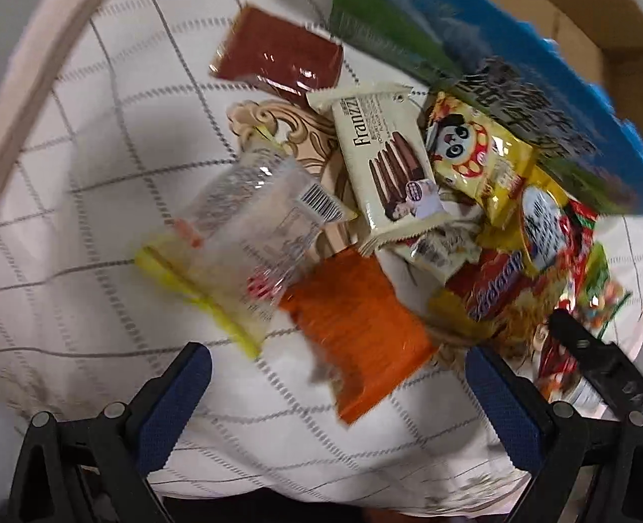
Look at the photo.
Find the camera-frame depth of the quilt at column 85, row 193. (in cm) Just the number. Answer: 14.0
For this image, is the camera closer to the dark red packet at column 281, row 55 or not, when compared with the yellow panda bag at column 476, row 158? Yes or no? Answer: yes
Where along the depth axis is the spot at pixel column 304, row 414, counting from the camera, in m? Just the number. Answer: 0.189
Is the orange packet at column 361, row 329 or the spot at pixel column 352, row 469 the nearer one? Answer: orange packet at column 361, row 329
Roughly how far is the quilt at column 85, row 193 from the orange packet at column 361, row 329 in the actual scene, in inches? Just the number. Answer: 7.3
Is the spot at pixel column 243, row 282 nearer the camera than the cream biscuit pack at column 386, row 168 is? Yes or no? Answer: yes
